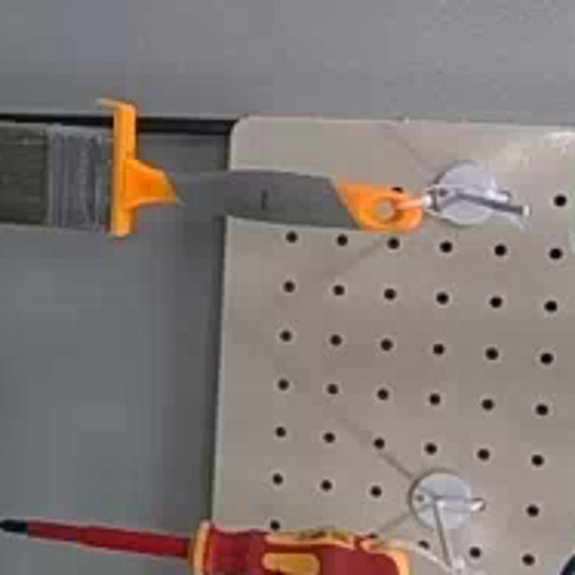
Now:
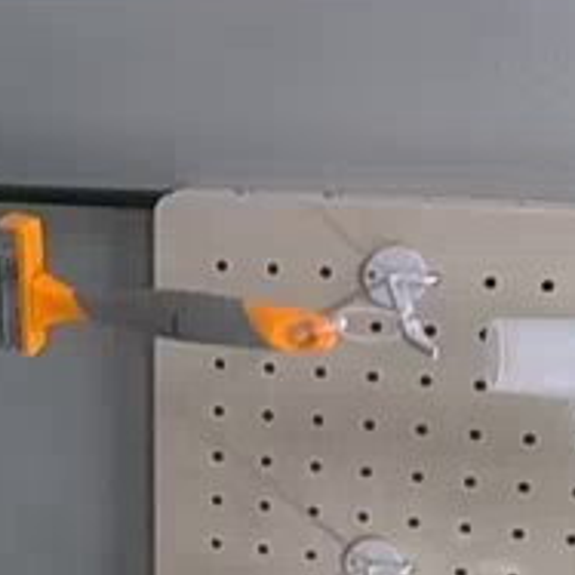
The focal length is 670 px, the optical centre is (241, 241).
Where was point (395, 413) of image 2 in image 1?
[465, 337]
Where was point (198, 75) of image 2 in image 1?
[274, 12]
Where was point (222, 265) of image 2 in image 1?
hidden
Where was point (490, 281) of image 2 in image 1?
[560, 199]
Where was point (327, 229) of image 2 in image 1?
[399, 149]
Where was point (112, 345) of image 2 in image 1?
[176, 280]
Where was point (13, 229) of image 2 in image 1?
[111, 106]
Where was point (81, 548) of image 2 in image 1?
[132, 498]
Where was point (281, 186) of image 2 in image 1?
[351, 117]
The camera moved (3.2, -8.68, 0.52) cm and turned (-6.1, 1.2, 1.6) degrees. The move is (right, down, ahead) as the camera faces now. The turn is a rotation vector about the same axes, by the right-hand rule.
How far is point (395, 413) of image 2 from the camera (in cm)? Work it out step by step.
Match in image 1: (465, 337)
Lens distortion: small
Without the rotation = (465, 337) rotated by (6.1, -1.2, -1.6) degrees = (449, 259)
Shift in y = 259 - 413 = -154 px
Pixels from centre = 259 - 241 = 18 px
Depth = (focal length * move down - pixels from centre * move ahead) / shift = (670 * (-8.68) - 18 * 0.52) / (-154) = (-5815.6 - 9.36) / (-154) = -5824.96 / (-154) = 37.8 cm
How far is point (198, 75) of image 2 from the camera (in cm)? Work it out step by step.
Match in image 1: (274, 12)
Lens distortion: small
Without the rotation = (274, 12) rotated by (6.1, -1.2, -1.6) degrees = (253, -71)
Shift in y = -71 - 75 = -146 px
Pixels from centre = -71 - 241 = -312 px
Depth = (focal length * move down - pixels from centre * move ahead) / shift = (670 * (-8.68) - (-312) * 0.52) / (-146) = (-5815.6 - (-162.24)) / (-146) = -5653.36 / (-146) = 38.7 cm
